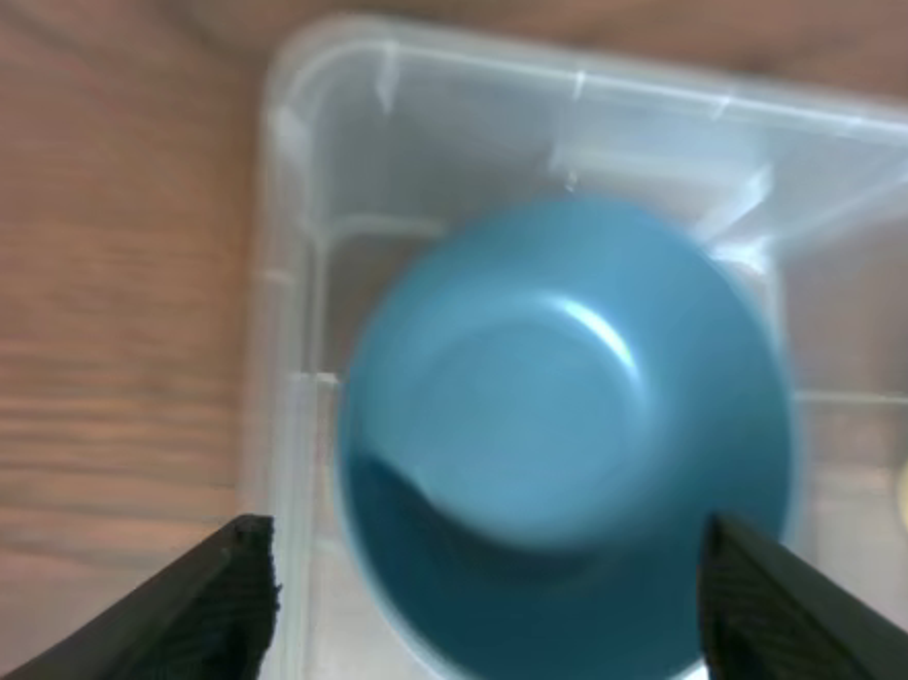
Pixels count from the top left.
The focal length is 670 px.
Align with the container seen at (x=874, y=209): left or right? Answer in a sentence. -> Measured against the claw, the container seen at (x=874, y=209) lies right.
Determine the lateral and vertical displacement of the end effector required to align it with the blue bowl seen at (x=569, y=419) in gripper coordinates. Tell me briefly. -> You'd move 46 millimeters to the right and 107 millimeters down.
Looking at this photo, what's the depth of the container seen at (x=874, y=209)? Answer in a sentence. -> The distance from the camera to the container seen at (x=874, y=209) comes out to 283 millimeters.
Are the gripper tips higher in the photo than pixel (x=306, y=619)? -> Yes.
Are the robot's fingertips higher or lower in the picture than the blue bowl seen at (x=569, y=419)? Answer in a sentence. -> In the picture, the robot's fingertips appear lower than the blue bowl seen at (x=569, y=419).
